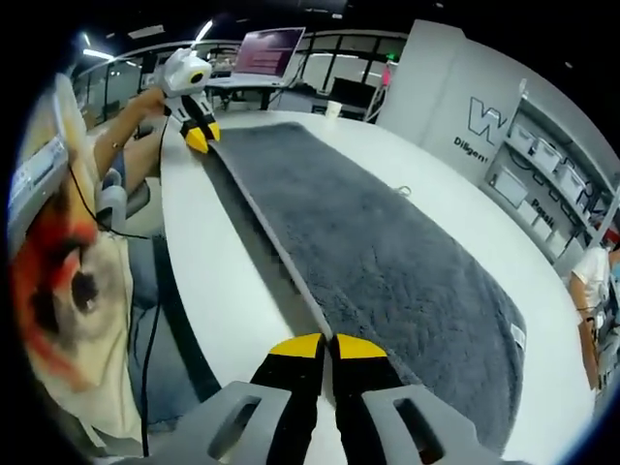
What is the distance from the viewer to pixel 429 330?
0.159 metres

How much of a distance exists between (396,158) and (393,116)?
93.74 inches

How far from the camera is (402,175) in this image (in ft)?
1.542

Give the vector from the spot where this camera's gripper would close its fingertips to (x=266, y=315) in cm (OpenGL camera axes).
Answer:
(-5.2, -0.1, -1.7)

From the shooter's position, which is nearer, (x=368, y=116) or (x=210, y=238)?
(x=210, y=238)

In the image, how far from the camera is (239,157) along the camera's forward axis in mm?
308

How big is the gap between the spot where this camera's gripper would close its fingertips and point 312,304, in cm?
2.5

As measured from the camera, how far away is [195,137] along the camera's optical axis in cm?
24.7

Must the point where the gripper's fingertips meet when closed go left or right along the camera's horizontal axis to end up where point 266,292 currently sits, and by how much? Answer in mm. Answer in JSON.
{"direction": "left", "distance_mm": 55}

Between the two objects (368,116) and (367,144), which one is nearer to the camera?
(367,144)

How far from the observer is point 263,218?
0.193 metres

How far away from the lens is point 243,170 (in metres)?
0.279

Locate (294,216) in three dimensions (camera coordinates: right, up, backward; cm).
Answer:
(-2.9, 2.7, -22.8)

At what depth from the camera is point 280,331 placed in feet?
0.453

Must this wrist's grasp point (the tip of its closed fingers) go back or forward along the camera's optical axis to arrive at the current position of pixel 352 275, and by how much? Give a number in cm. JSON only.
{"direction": "forward", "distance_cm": 5.9}

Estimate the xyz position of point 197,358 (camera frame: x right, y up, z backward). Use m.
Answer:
(-0.172, -0.165, -0.213)

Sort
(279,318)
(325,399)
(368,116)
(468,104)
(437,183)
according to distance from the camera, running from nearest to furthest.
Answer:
(325,399) → (279,318) → (437,183) → (468,104) → (368,116)

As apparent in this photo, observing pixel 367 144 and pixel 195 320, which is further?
pixel 367 144

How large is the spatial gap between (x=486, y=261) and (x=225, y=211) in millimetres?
441

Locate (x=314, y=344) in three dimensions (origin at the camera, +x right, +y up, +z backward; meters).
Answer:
(-0.003, -0.051, -0.092)

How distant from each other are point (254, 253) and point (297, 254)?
0.135ft

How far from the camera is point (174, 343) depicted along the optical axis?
212 millimetres

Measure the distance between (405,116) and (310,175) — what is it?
2.736m

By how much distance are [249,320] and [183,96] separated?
373 millimetres

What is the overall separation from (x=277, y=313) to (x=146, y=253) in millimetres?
338

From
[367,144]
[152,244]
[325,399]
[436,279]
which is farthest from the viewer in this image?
[367,144]

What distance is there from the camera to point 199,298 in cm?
13.6
